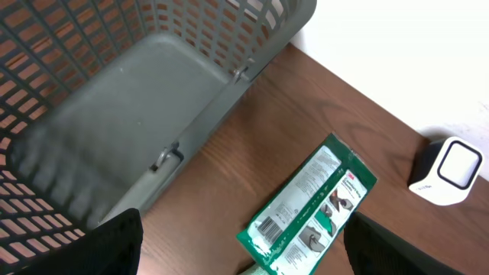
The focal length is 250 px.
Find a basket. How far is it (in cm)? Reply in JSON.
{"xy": [130, 72], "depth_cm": 48.6}
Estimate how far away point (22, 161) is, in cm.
40.5
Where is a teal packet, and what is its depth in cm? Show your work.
Position in the image: (287, 237)
Opposite edges: (284, 188), (337, 235)
Apparent span = sqrt((337 - 284)**2 + (235 - 188)**2) = 71 px
True span ~ 13.2 cm
Distance from the camera = focal length * true span / apparent span = 250 * 13.2 / 71 = 46.5 cm
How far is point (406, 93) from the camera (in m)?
0.531
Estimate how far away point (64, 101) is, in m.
0.437
